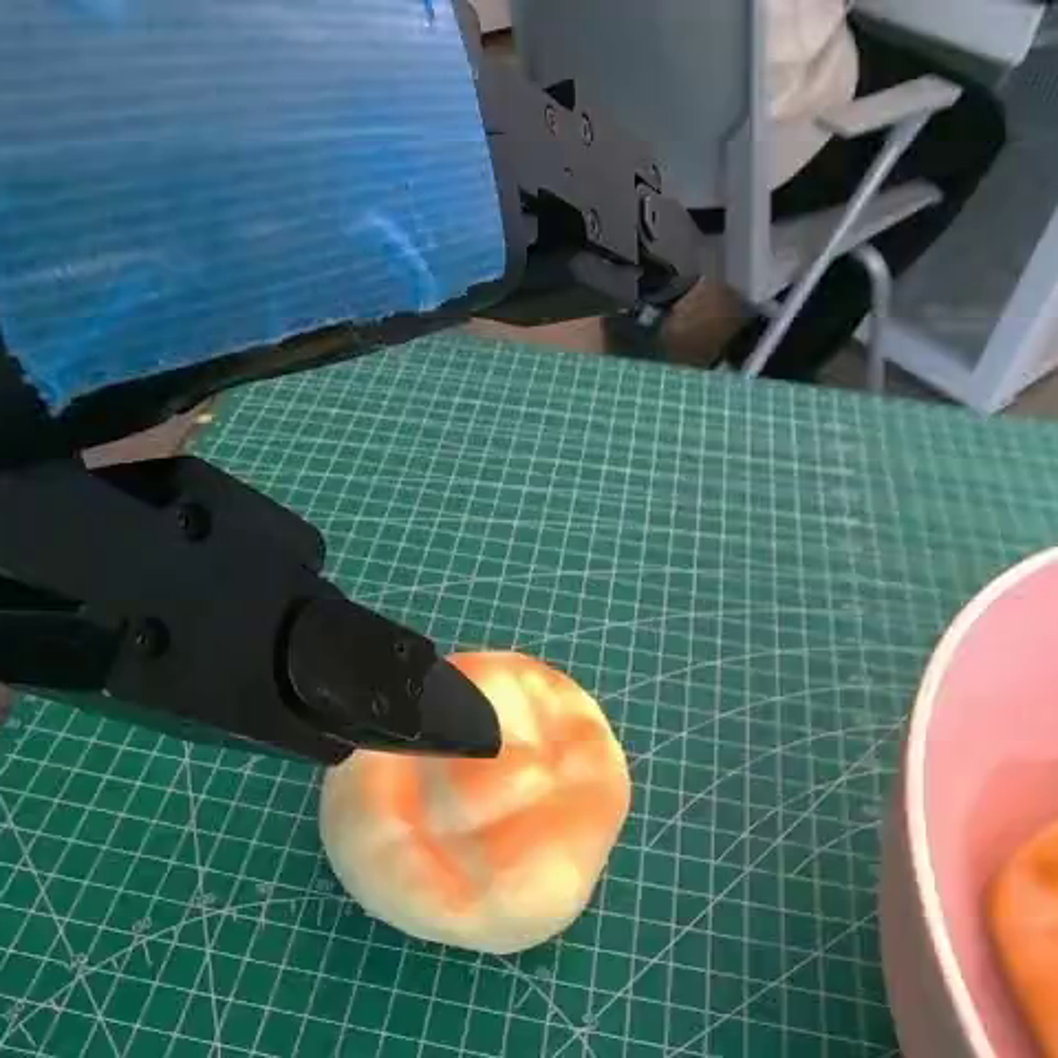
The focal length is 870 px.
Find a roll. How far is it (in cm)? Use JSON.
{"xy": [481, 803], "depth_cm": 20.0}
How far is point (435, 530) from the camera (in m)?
0.318
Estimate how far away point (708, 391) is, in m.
0.376
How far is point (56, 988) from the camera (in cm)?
21.0
